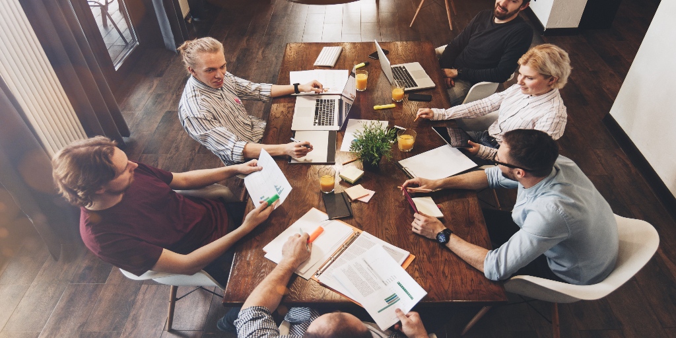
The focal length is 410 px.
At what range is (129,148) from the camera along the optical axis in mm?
3520

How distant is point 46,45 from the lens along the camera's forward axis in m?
2.78

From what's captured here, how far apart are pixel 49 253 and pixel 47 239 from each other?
0.50 feet

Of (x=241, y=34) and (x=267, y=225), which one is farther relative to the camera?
(x=241, y=34)

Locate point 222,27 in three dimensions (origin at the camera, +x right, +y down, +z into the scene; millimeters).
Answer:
(-1530, -1869, 5359)

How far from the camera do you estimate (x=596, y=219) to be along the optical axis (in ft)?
5.41

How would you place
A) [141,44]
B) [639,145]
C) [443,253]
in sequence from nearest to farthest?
[443,253] < [639,145] < [141,44]

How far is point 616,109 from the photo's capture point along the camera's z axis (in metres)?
3.50

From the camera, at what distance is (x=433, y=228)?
1.75 m

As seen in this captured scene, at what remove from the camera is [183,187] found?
2.13 meters

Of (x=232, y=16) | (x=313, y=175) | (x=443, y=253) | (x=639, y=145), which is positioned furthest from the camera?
(x=232, y=16)

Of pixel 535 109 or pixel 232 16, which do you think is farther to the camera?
pixel 232 16

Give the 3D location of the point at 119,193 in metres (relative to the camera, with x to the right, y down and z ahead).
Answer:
(-0.94, 0.10, 1.74)

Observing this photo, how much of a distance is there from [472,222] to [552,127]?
0.79 metres

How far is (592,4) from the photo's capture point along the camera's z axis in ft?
15.6

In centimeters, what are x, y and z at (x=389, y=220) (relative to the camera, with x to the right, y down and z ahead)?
(23, 23, 185)

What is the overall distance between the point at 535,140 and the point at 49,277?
2914 millimetres

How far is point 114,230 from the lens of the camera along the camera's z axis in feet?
5.40

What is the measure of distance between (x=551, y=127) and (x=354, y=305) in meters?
1.44

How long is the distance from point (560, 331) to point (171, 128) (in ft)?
11.1

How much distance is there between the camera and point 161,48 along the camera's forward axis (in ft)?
16.3

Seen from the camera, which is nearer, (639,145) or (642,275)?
(642,275)

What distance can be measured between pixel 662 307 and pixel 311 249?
7.01 feet
